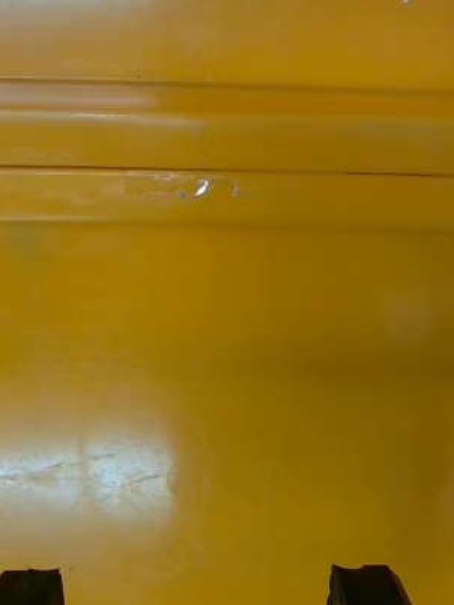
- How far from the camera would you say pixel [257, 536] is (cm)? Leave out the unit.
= 28.6
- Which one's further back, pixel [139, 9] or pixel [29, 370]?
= pixel [29, 370]
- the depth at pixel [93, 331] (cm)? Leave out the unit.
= 24.2
